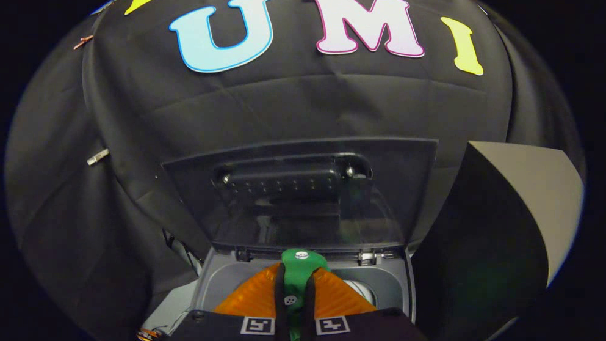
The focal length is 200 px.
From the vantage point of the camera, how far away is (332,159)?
0.706ft

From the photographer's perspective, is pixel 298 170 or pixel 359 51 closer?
pixel 298 170

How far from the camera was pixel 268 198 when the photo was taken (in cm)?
25.4

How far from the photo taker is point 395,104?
1.788 ft

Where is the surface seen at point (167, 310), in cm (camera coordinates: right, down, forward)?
(-90.3, 105.0, 75.1)

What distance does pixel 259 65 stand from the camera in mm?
468

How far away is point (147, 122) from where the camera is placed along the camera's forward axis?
519mm

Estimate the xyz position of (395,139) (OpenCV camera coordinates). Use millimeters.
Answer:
(98, -39, 196)

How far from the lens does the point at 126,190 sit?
62.0cm

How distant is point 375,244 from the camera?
28.9 cm

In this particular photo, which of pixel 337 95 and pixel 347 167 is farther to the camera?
pixel 337 95

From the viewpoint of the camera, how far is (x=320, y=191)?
236mm

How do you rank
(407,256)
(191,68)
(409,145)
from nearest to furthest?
(409,145)
(407,256)
(191,68)

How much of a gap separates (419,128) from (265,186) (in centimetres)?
59.6

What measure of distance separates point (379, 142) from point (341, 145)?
4.2cm

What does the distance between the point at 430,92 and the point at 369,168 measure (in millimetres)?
548

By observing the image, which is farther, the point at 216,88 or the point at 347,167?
the point at 216,88

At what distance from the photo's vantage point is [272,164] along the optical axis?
0.739 ft

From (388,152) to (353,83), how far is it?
0.405 meters

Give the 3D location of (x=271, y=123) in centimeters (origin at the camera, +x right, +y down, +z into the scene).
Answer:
(-9.2, -15.9, 57.0)

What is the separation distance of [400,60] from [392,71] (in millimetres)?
57

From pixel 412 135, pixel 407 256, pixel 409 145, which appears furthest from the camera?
pixel 412 135

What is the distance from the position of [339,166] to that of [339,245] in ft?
0.533
